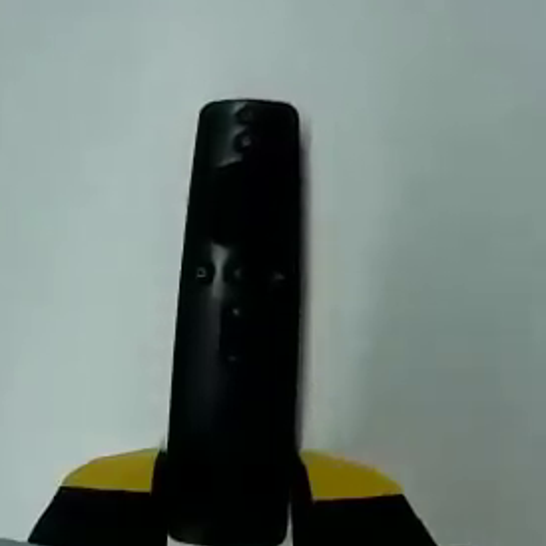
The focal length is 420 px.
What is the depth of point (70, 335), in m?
0.135
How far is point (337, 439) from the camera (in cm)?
12.1
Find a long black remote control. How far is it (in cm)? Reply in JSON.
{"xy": [228, 467], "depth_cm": 10.2}
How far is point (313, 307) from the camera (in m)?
0.135
